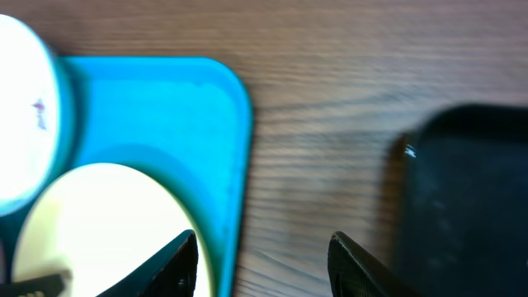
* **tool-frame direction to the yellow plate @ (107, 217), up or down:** down
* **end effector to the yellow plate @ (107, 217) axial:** 102 millimeters
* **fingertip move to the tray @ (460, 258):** 112 millimeters to the right; 48 millimeters down; 39 millimeters forward
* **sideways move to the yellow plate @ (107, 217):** 127 millimeters to the left
